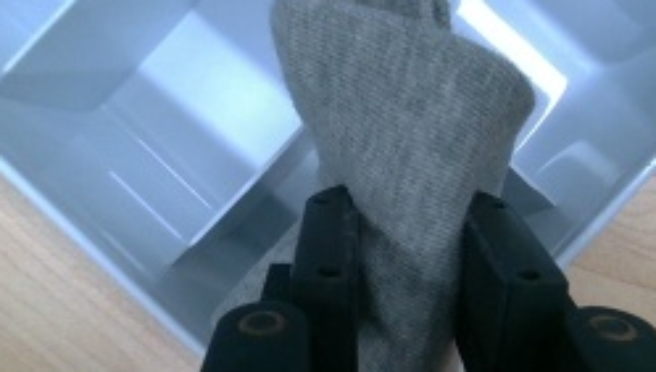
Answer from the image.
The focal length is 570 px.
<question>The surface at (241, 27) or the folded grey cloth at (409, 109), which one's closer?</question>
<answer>The folded grey cloth at (409, 109) is closer to the camera.</answer>
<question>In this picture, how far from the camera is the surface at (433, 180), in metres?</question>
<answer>That's 0.085 m.</answer>
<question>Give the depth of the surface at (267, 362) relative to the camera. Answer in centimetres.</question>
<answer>Roughly 6.1 cm from the viewpoint.</answer>
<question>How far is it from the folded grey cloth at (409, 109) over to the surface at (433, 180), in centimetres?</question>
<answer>My estimate is 1.1 cm.</answer>
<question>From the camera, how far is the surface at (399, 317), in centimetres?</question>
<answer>9.1 cm.</answer>
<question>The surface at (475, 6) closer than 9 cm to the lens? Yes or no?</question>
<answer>No</answer>
